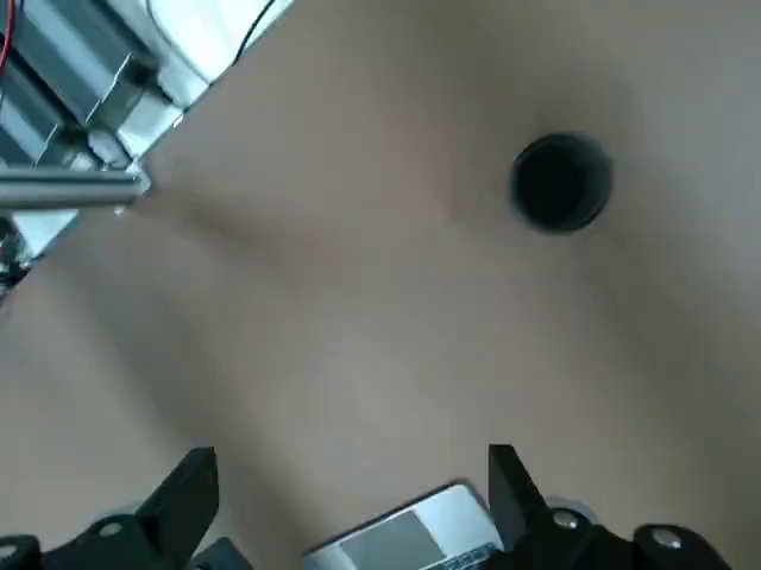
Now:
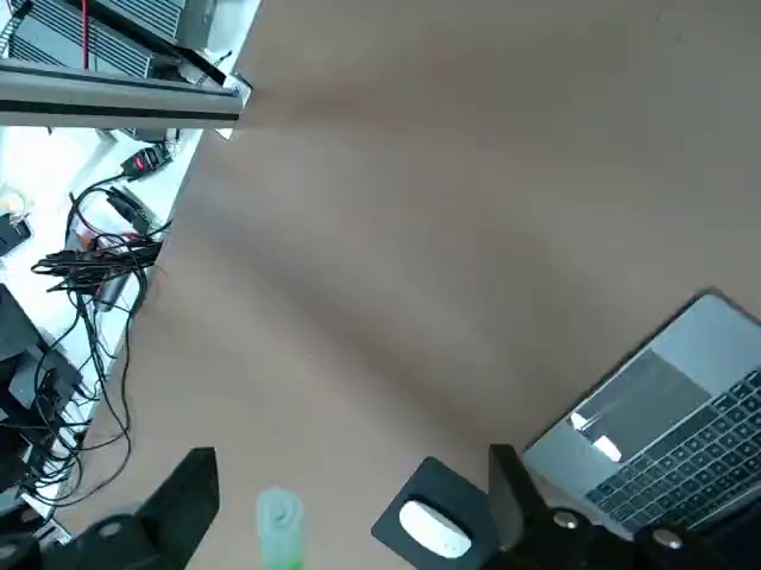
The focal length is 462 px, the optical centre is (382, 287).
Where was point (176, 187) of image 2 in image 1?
[57, 228]
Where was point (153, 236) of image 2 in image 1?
[20, 264]
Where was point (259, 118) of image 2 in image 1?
[152, 207]
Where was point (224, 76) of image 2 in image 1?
[131, 159]
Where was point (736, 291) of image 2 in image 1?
[480, 487]
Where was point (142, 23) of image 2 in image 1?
[60, 94]
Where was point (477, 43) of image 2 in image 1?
[346, 234]
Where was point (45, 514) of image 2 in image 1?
out of view
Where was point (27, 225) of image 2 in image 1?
out of view
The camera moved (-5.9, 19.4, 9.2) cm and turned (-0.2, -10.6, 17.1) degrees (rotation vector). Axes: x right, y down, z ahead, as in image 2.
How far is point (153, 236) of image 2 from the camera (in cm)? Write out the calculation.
In image 1: (20, 264)
Lens distortion: small
With the camera's turn undone = (20, 264) rotated by (0.2, 10.6, -17.1) degrees = (148, 349)
Shift in y = 349 - 236 = 113 px
Pixels from centre = 349 - 287 = 62 px
Depth = (focal length * move down - pixels from centre * move ahead) / shift = (462 * 19.4 - 62 * 9.2) / 113 = (8962.8 - 570.4) / 113 = 8392.4 / 113 = 74.3 cm
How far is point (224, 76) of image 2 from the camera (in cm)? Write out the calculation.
In image 1: (131, 159)
Lens distortion: small
With the camera's turn undone = (131, 159) rotated by (0.2, 10.6, -17.1) degrees = (208, 229)
Shift in y = 229 - 76 = 153 px
Pixels from centre = 229 - 287 = -58 px
Depth = (focal length * move down - pixels from centre * move ahead) / shift = (462 * 19.4 - (-58) * 9.2) / 153 = (8962.8 - (-533.6)) / 153 = 9496.4 / 153 = 62.1 cm
